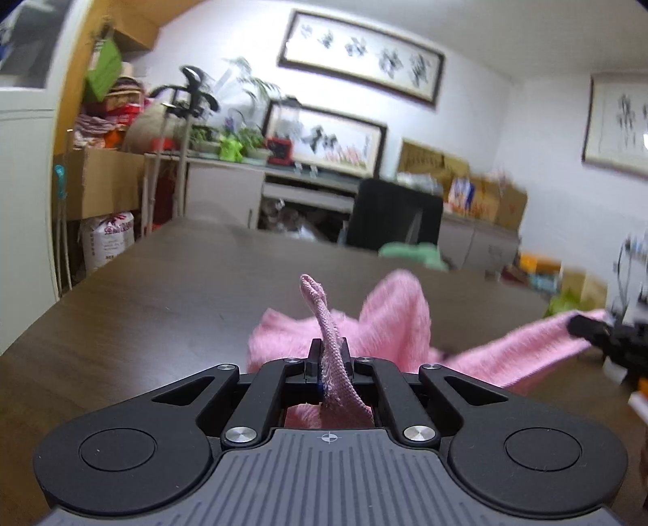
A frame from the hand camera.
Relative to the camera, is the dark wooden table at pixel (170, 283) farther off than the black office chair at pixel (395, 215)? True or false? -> false
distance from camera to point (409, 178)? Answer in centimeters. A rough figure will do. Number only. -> 178
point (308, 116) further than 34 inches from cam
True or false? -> true
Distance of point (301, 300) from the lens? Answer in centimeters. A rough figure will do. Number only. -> 39
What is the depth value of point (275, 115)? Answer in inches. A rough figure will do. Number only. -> 74
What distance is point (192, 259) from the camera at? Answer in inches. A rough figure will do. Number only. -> 17
